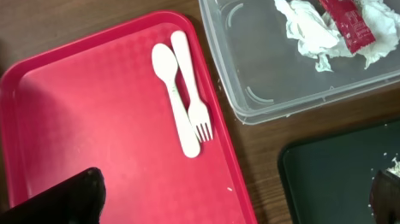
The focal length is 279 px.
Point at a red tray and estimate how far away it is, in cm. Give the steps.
Position in the image: (78, 124)
Endpoints: (7, 188), (222, 118)
Size in the image = √((222 - 7)² + (188 - 118)²) = 226 px
Actual size ≈ 30.1 cm
Distance = focal length × actual size / size in the image = 279 × 30.1 / 226 = 37.2 cm
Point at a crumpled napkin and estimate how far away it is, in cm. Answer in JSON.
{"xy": [308, 26], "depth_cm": 34.3}
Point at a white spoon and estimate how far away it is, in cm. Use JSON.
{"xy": [172, 89], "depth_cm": 36.9}
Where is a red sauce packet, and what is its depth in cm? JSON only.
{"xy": [340, 9], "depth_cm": 34.0}
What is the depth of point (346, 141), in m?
0.348
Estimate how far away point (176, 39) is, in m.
0.381
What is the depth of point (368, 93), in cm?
35.9
